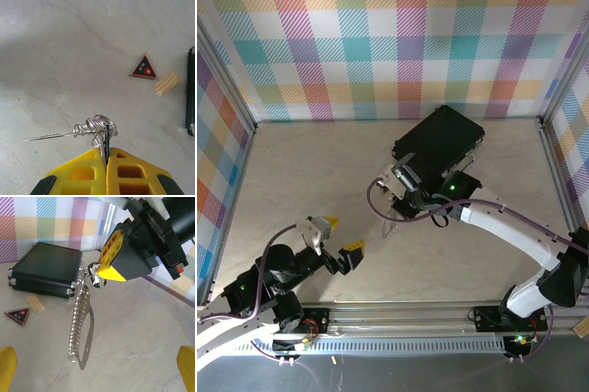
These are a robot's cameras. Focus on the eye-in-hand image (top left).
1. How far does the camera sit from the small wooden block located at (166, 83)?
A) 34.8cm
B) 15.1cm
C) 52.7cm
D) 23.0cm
A
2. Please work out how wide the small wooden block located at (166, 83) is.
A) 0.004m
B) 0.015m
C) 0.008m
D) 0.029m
D
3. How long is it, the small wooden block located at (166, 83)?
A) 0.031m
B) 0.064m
B
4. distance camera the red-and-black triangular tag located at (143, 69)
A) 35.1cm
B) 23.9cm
A
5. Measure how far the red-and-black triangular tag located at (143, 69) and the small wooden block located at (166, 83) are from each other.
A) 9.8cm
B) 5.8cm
B
